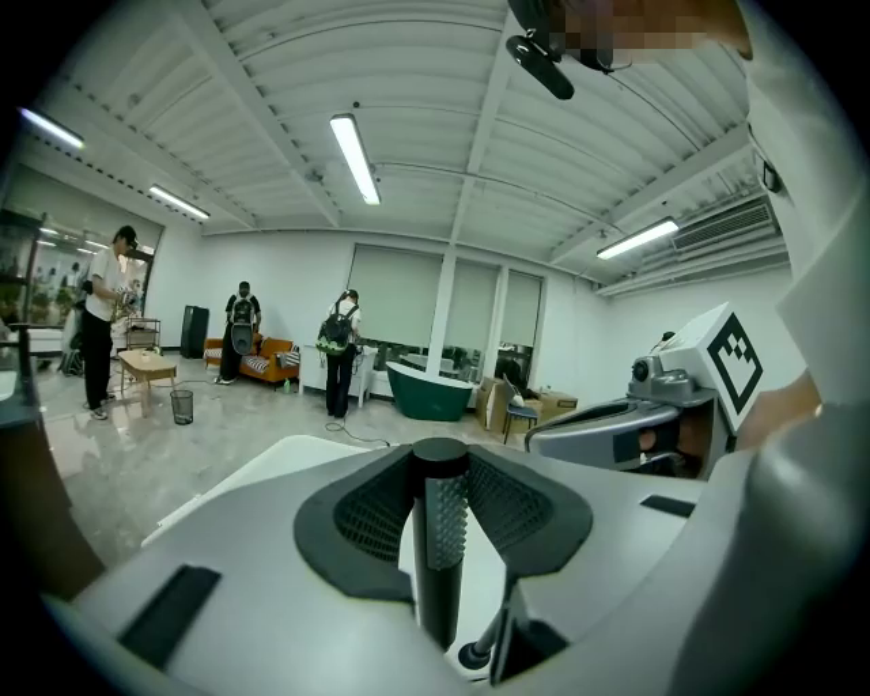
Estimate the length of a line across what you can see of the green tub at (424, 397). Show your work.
True size ≈ 102.8 cm
Edges: (390, 387), (465, 407)
Size in the image = √((465 − 390)² + (407 − 387)²) = 78 px
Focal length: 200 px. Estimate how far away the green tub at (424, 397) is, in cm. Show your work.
Distance from the camera = focal length × true size ÷ size in the image = 200 × 102.8 ÷ 78 = 263.6 cm
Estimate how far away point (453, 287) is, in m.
3.317
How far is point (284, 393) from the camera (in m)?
2.418
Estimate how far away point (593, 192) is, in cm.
150.3
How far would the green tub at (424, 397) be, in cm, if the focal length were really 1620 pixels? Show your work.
Distance from the camera = focal length × true size ÷ size in the image = 1620 × 102.8 ÷ 78 = 2135.1 cm
